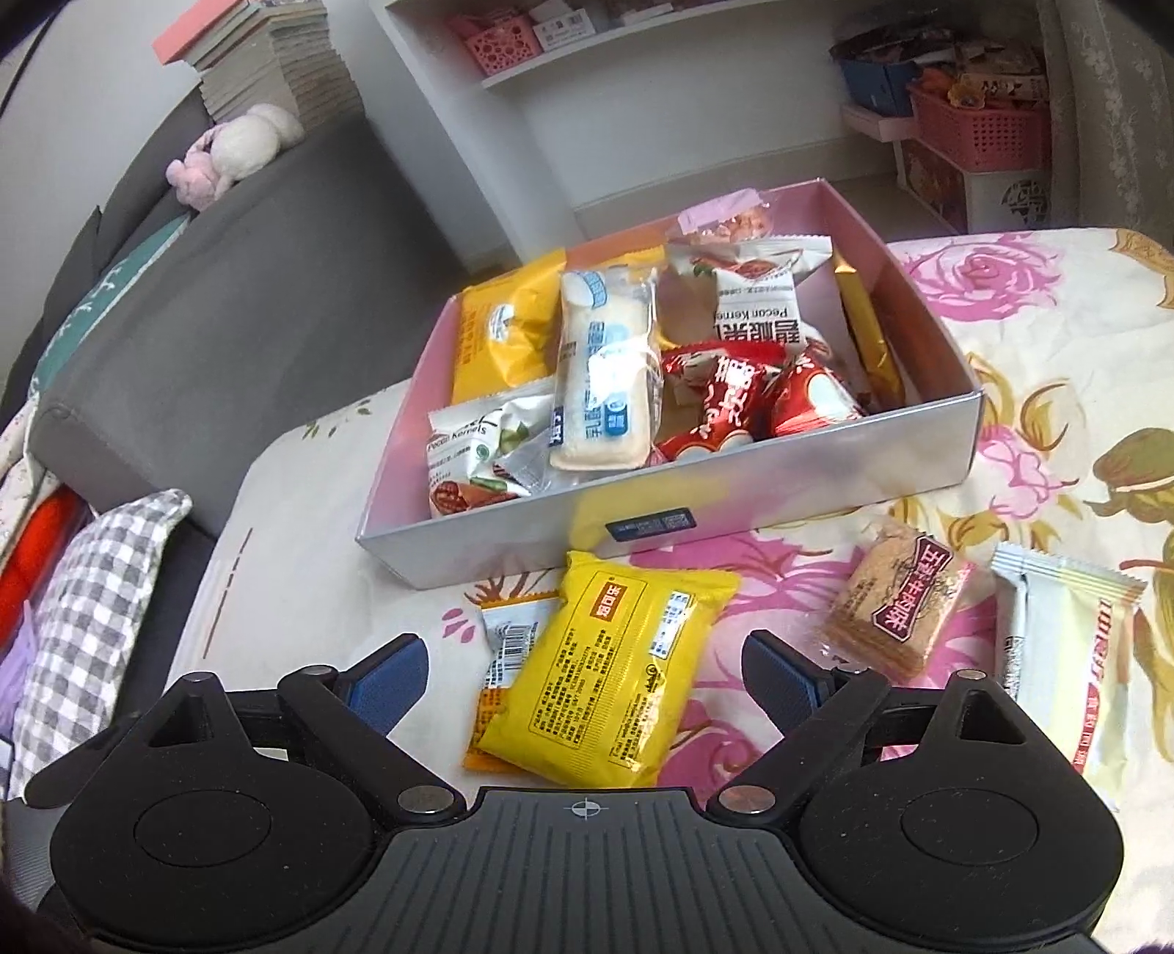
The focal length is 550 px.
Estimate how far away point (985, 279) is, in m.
0.219
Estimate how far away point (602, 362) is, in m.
0.210
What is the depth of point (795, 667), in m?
0.101
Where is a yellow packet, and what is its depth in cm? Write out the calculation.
Pixel: (613, 676)
Opposite edges: (541, 635), (689, 697)
Size in pixels = √((689 - 541)² + (697 - 635)²) = 160 px
Physical size ≈ 5.1 cm
Distance from the camera = focal length · physical size / size in pixels = 550 · 5.1 / 160 = 17.5 cm
